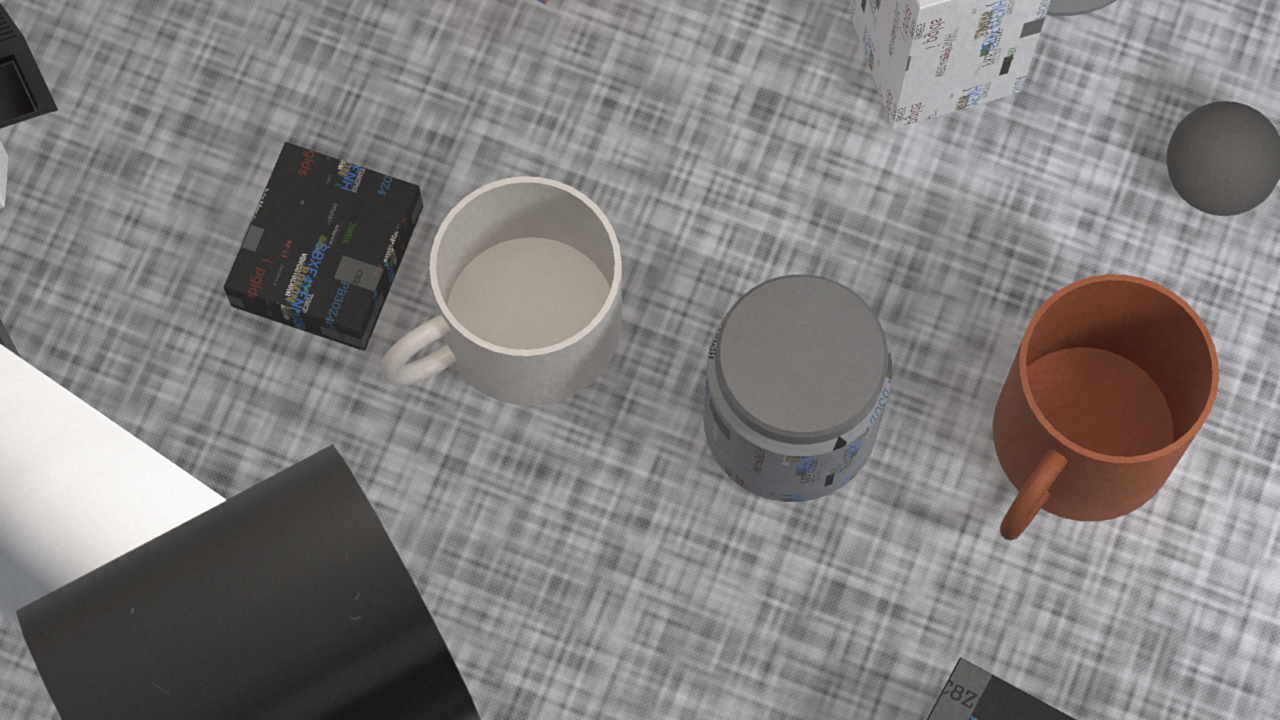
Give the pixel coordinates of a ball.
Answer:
[1224,158]

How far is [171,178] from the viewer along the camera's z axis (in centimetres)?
140.1

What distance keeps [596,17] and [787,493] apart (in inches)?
10.90

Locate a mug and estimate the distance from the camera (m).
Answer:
[520, 294], 1.377 m

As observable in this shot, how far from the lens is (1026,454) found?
1.303 meters

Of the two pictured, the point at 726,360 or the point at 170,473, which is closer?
the point at 170,473

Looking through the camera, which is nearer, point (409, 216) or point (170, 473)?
point (170, 473)

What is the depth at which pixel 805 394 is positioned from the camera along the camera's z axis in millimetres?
1256

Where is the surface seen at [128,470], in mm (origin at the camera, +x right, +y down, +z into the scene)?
(-125, 27, 679)

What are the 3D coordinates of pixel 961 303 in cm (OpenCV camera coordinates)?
(16.0, -2.8, 138.0)

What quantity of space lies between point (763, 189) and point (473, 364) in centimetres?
18.1

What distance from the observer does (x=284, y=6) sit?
1431mm

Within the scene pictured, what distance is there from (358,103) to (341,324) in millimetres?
133

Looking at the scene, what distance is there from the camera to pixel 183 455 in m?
1.354

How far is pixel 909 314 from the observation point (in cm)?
137.8

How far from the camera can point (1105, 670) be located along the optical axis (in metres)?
1.321

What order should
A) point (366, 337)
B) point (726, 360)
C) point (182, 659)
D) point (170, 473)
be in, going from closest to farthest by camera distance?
point (182, 659) → point (170, 473) → point (726, 360) → point (366, 337)

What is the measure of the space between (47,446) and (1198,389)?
0.721 m

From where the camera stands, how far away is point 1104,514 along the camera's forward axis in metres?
1.333
